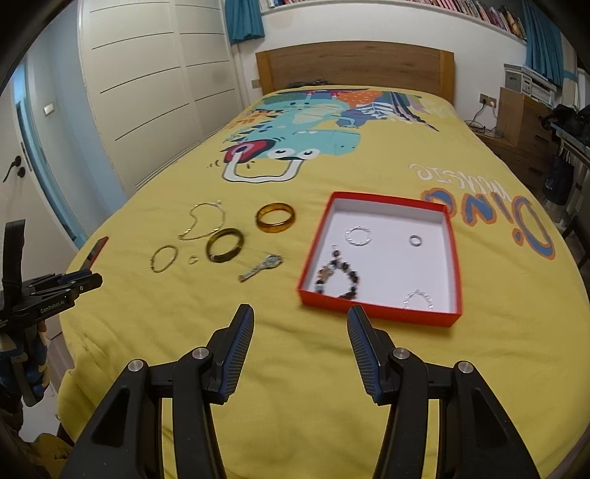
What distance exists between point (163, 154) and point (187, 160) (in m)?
0.520

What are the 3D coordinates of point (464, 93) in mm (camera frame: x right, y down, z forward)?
(1268, -1230, 1078)

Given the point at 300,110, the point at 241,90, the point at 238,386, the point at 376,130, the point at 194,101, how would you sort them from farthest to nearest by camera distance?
the point at 241,90 > the point at 194,101 > the point at 300,110 > the point at 376,130 > the point at 238,386

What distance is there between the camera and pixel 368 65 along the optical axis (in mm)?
1206

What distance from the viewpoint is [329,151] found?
60.2cm

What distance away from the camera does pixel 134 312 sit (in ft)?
1.046

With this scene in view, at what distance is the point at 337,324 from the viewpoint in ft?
0.858

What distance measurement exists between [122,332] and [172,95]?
1431 mm

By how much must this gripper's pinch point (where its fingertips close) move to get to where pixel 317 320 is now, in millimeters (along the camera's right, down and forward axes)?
(20, 48, 140)

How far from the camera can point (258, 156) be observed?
2.112 feet

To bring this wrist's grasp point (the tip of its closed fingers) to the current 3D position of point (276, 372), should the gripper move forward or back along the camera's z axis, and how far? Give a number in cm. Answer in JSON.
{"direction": "forward", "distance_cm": 10.2}

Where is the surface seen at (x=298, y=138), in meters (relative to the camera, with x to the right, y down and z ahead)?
(-0.008, -0.399, 0.730)

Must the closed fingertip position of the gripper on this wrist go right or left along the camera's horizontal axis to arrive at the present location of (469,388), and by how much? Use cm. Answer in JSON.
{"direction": "right", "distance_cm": 5.6}

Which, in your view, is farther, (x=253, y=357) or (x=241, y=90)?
(x=241, y=90)

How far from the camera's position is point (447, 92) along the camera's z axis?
3.639ft

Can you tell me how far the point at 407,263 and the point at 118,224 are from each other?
2.693ft

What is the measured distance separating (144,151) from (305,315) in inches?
50.83

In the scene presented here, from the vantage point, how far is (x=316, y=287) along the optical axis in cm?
30.3

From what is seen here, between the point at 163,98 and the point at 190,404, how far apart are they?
1.555 metres

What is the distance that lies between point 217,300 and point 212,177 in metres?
0.436

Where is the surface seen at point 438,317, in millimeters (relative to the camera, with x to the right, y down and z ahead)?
(162, 77, 222)

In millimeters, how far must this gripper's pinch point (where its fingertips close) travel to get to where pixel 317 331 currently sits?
145

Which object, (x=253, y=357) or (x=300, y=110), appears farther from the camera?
(x=300, y=110)

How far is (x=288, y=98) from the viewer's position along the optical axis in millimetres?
1265

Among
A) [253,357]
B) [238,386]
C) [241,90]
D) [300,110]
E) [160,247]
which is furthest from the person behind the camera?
[241,90]

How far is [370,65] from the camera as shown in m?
1.201

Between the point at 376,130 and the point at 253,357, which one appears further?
the point at 376,130
